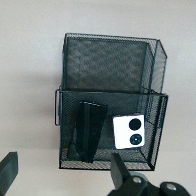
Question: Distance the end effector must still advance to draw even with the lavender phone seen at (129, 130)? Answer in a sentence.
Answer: The approach depth from the fingertips to the lavender phone seen at (129, 130) is about 218 millimetres.

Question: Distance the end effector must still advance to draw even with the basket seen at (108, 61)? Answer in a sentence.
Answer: The approach depth from the fingertips to the basket seen at (108, 61) is about 338 millimetres.

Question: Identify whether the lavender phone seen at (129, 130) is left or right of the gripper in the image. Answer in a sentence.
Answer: To grasp the lavender phone seen at (129, 130), the jaws have to slide right.

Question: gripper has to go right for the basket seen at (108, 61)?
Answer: Yes

